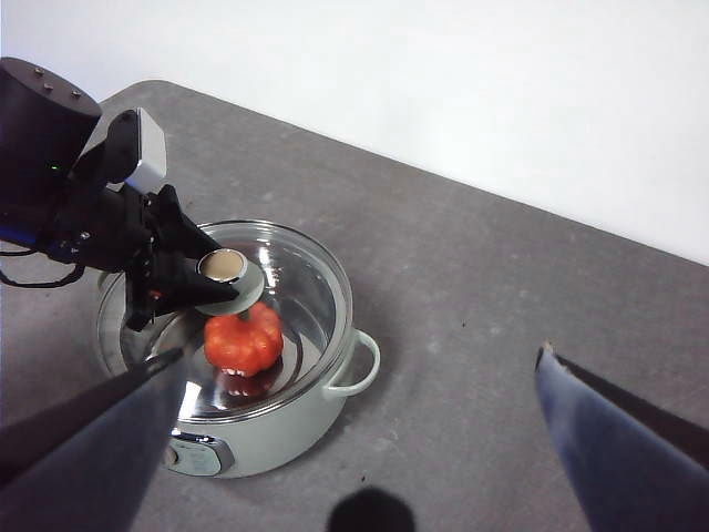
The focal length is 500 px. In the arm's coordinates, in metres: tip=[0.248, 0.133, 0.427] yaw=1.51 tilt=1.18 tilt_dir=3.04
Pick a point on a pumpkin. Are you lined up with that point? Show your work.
Pumpkin: pixel (245, 340)
Where the gripper would land if it went straight down: below the picture
Error right in the picture ≈ -0.086 m
Error up in the picture ≈ 0.224 m
Picture right, in the arm's axes = (cos(yaw), sin(yaw)) = (cos(1.51), sin(1.51)) = (0.061, 0.998)
Picture up, in the arm's axes = (-sin(yaw), cos(yaw)) = (-0.998, 0.061)
Move = error right × picture right + error up × picture up = -0.086 × (0.061, 0.998) + 0.224 × (-0.998, 0.061) = (-0.229, -0.072) m
Target = tip + move = (0.248, 0.133) + (-0.229, -0.072) = (0.019, 0.061) m
Distance to move = √((-0.229)² + (-0.072)²) = 0.240 m
Lined up (within 0.02 m)? 0.240 ≥ 0.02, so no
